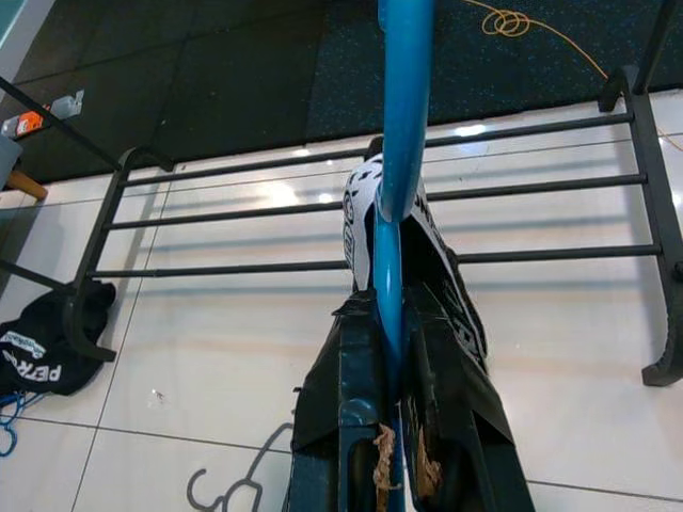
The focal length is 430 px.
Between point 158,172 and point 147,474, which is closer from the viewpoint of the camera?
point 147,474

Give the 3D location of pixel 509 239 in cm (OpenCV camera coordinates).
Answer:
(28.9, -2.3, 74.7)

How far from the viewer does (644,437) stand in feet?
1.88

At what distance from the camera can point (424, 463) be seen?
0.213ft

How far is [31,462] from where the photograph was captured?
884 millimetres

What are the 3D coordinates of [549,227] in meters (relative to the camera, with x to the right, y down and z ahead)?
(0.351, -0.042, 0.733)

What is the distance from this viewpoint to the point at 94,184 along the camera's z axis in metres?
1.19

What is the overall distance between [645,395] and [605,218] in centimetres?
27.9

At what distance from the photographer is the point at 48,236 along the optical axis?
115.0cm

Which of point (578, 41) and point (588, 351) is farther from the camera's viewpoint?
point (578, 41)

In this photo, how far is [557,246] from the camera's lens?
71.6cm

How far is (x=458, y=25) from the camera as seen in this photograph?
95.8 cm

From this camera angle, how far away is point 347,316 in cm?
8.2

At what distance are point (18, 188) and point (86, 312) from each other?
0.51 m

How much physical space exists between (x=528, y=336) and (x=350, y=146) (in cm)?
52.7

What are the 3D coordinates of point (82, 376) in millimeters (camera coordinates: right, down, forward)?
(-541, 257, 898)

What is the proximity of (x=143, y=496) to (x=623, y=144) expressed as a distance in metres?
1.05

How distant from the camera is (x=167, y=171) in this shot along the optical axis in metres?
1.08

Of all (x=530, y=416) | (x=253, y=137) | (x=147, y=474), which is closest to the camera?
(x=530, y=416)

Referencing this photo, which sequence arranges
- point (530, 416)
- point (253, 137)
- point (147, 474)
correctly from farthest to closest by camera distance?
1. point (253, 137)
2. point (147, 474)
3. point (530, 416)

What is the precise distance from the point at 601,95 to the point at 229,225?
76.5 cm

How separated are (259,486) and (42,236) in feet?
3.00

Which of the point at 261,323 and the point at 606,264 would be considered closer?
the point at 606,264
